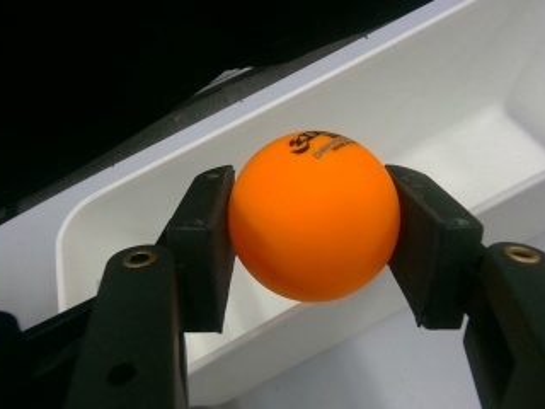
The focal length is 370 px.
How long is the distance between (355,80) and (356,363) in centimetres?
15.0

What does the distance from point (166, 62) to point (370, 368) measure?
105.3 cm

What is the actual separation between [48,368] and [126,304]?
0.057ft

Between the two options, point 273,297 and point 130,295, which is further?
point 273,297

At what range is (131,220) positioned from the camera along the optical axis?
200 mm

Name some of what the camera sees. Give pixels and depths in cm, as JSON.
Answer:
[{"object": "white bin", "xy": [469, 103], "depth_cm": 23.5}, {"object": "orange ball", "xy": [310, 215], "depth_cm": 8.1}]

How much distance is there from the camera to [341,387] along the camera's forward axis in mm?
195

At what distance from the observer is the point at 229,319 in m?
0.233

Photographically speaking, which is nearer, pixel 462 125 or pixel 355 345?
pixel 355 345

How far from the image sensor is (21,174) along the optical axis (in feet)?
3.813

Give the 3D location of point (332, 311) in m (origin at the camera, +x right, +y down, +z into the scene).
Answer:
(0.024, 0.042, 0.144)

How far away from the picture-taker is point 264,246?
0.275ft

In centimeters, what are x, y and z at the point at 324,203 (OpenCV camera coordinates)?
(1.1, 0.0, 8.1)

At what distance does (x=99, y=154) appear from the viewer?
121.4 cm

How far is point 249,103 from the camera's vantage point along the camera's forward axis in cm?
32.5

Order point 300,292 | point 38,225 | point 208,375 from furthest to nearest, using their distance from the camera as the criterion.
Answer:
point 38,225, point 208,375, point 300,292

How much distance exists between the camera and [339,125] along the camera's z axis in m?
0.207

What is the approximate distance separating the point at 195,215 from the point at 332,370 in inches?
6.18
